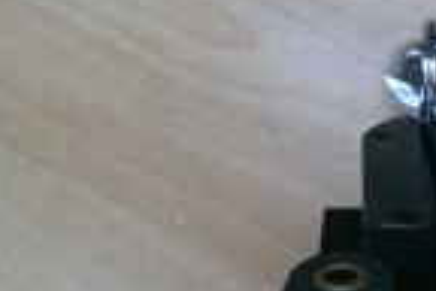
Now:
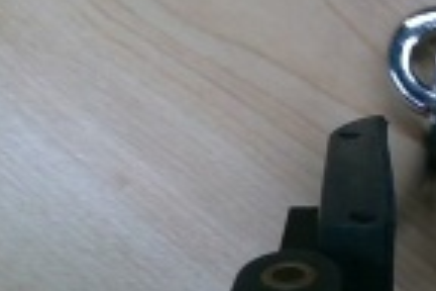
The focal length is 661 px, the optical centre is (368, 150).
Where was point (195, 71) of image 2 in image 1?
[237, 118]
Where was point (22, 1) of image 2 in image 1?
[88, 95]
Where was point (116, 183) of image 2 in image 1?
[176, 223]
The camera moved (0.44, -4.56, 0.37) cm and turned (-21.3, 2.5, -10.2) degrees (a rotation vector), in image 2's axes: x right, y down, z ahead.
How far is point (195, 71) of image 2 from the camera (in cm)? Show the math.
In image 1: (237, 118)
Lens distortion: small
Without the rotation = (237, 118) rotated by (21.3, -2.5, 10.2) degrees = (224, -175)
Parallax in y = -175 - 71 = -246 px
Pixels from centre = -175 - 150 = -325 px
Depth = (focal length * move down - pixels from centre * move ahead) / parallax = (661 * (-4.56) - (-325) * 0.37) / (-246) = (-3014.16 - (-120.25)) / (-246) = -2893.91 / (-246) = 11.8 cm
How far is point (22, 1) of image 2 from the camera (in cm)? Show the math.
In image 1: (88, 95)
Lens distortion: small
Without the rotation = (88, 95) rotated by (21.3, -2.5, 10.2) degrees = (55, -239)
Parallax in y = -239 - 1 = -240 px
Pixels from centre = -239 - 150 = -389 px
Depth = (focal length * move down - pixels from centre * move ahead) / parallax = (661 * (-4.56) - (-389) * 0.37) / (-240) = (-3014.16 - (-143.93)) / (-240) = -2870.23 / (-240) = 12.0 cm
